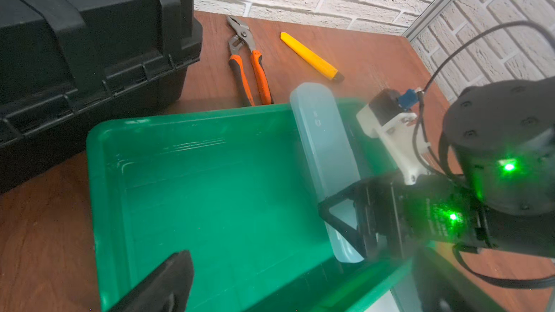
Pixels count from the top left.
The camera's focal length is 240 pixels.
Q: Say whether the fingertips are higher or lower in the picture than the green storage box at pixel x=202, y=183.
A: lower
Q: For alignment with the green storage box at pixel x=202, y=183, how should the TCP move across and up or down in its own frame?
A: left by 12.4 centimetres and down by 10.4 centimetres
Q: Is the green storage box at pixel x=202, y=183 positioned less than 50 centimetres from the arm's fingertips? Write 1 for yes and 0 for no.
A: 1
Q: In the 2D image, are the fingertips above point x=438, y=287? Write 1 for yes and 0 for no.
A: 1
